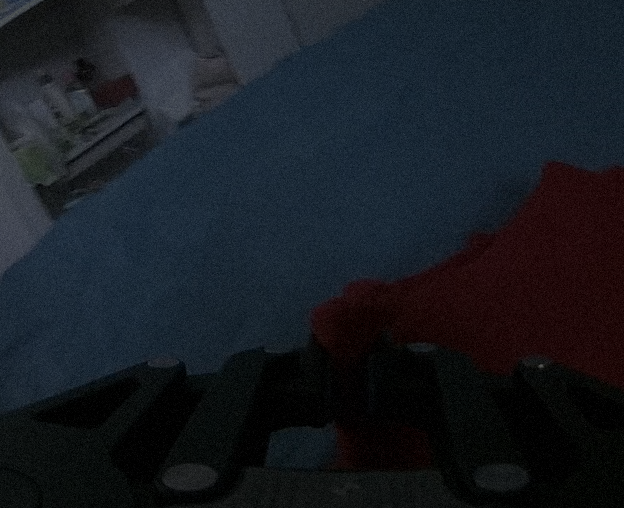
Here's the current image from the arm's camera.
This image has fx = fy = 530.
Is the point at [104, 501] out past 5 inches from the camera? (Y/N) N
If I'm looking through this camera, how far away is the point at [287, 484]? 2.4 inches
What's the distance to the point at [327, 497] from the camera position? 2.3 inches
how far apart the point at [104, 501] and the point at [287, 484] 0.9 inches
